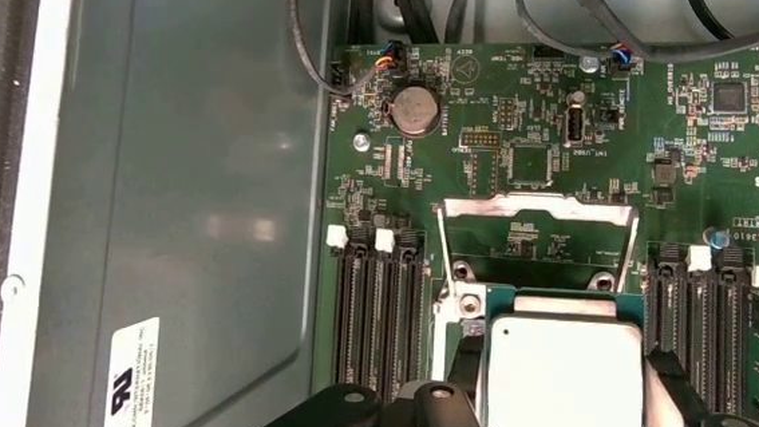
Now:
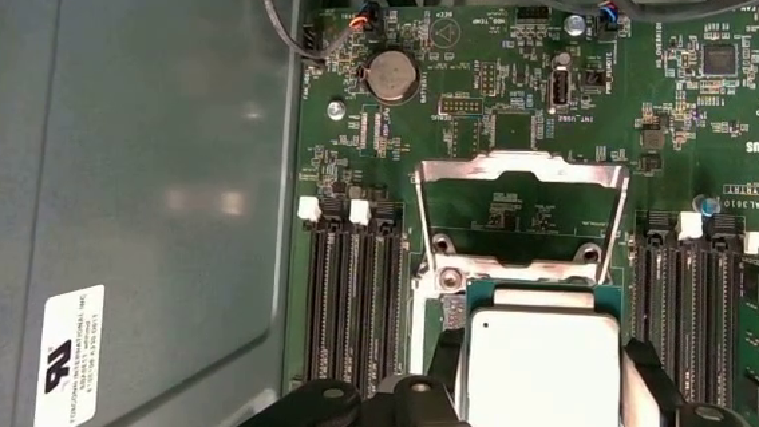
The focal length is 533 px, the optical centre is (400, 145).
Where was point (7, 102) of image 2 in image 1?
[85, 162]
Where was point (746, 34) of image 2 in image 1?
[755, 73]
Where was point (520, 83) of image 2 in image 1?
[536, 118]
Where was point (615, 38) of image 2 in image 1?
[627, 75]
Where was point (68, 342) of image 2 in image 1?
[130, 369]
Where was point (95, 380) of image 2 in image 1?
[151, 402]
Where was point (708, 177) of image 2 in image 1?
[718, 210]
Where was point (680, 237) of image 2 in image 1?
[690, 269]
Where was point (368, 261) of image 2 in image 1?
[392, 286]
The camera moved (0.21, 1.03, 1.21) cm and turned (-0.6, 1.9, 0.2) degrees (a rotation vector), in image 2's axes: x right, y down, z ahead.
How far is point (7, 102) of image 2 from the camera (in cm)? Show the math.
Match in image 1: (85, 162)
Lens distortion: small
Corrected for the turn = (85, 162) rotated by (0.6, -1.9, -0.2) degrees = (61, 158)
Shift in y = 158 − 102 = 56 px
Pixels from centre = 158 − 145 = 13 px
Depth = (focal length × move down − pixels from centre × move ahead) ÷ shift = (533 × 1.03 − 13 × 1.21) ÷ 56 = (548.99 − 15.73) ÷ 56 = 533.26 ÷ 56 = 9.5 cm
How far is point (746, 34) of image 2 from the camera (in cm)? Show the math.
Match in image 1: (755, 73)
Lens distortion: small
Corrected for the turn = (755, 73) rotated by (0.6, -1.9, -0.2) degrees = (730, 68)
Shift in y = 68 − 34 = 34 px
Pixels from centre = 68 − 145 = -77 px
Depth = (focal length × move down − pixels from centre × move ahead) ÷ shift = (533 × 1.03 − (-77) × 1.21) ÷ 34 = (548.99 − (-93.17)) ÷ 34 = 642.16 ÷ 34 = 18.9 cm
